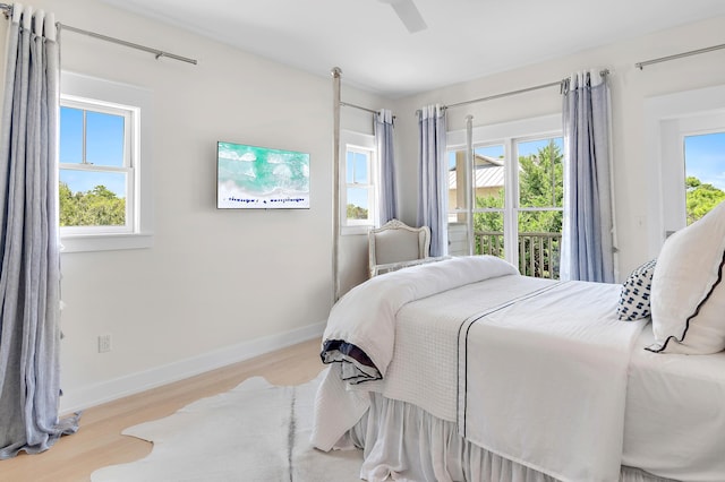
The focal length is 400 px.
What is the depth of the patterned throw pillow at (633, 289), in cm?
155.3
